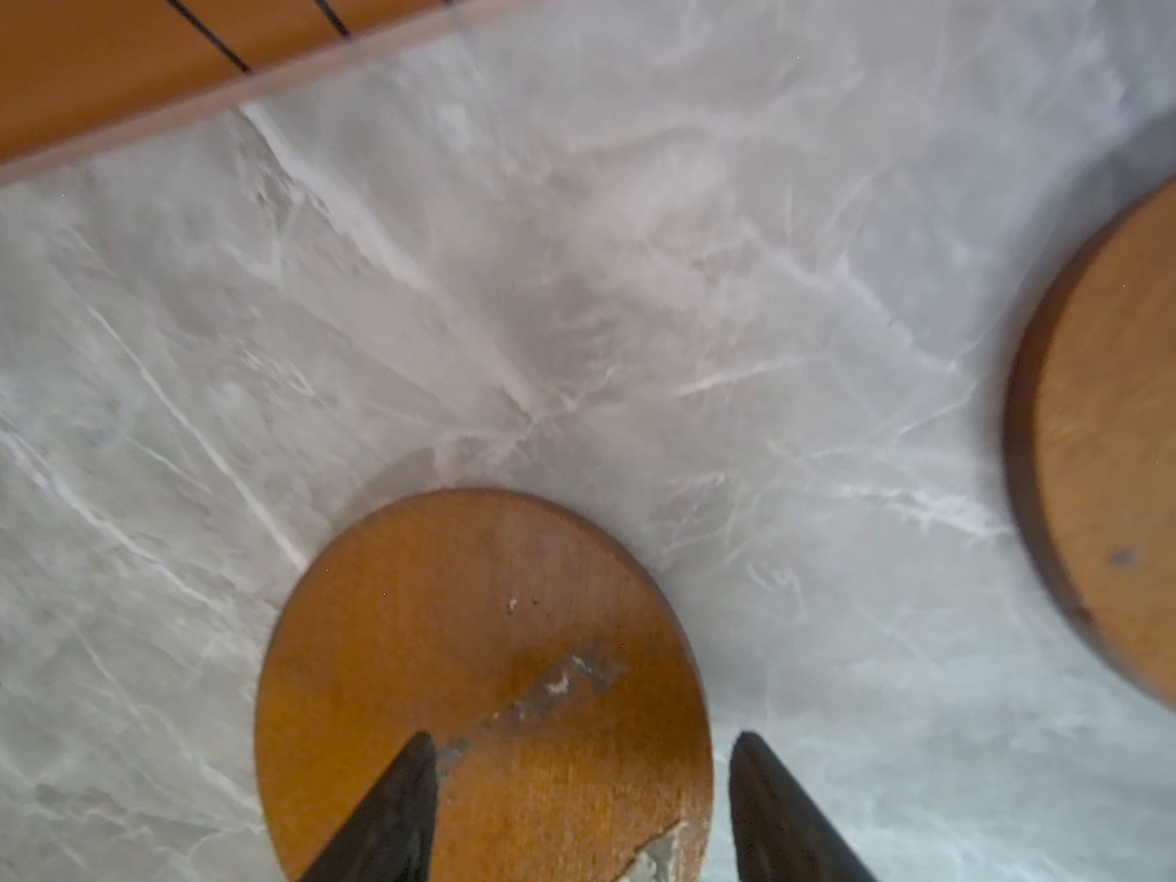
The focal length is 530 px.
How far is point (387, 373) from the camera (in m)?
0.138
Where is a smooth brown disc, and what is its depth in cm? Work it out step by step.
Location: (475, 621)
Edge pixels: (257, 717), (706, 717)
Span in the image = 706 - 257 = 449 px
True span ≈ 10.5 cm
Depth = focal length · true span / span in the image = 530 · 10.5 / 449 = 12.4 cm
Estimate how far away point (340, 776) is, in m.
0.123
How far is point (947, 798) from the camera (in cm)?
10.5
